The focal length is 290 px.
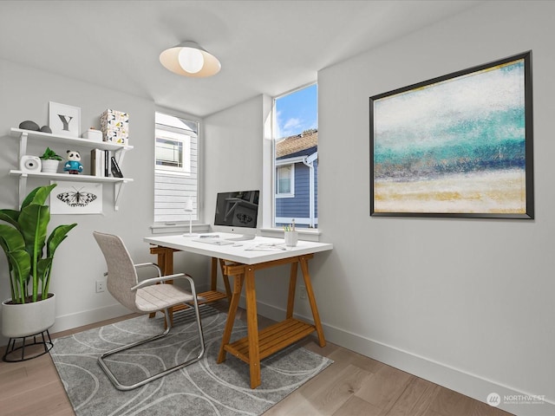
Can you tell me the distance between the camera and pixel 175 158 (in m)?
3.53

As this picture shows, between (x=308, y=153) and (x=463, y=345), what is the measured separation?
1.93 m

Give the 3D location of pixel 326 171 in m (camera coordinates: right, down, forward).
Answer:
(0.41, -0.31, 2.40)

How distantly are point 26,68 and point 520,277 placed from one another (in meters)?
3.81

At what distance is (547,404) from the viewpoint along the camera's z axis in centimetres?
145

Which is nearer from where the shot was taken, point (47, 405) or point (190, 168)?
point (47, 405)

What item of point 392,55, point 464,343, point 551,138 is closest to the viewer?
point 551,138

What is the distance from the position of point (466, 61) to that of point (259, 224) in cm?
215

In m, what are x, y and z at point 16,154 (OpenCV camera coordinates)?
(-2.12, -0.43, 2.34)

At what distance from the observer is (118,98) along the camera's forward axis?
2883 mm

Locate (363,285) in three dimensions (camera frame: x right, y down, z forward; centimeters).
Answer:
(65, 58, 215)

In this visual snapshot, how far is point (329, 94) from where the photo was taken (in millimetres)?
2389

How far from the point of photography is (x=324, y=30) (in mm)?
1915

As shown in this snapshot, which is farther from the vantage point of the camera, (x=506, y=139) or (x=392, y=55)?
(x=392, y=55)

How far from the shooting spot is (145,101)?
3.07m

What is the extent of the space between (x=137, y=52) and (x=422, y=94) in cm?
207

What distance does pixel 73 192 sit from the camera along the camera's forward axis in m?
2.60

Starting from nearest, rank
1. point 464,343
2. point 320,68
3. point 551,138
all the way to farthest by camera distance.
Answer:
1. point 551,138
2. point 464,343
3. point 320,68

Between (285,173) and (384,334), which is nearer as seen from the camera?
(384,334)

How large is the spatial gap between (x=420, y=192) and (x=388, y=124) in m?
0.54

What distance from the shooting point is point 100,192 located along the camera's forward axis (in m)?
2.75

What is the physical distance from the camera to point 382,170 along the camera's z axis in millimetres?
2051

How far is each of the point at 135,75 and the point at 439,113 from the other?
2.46 metres
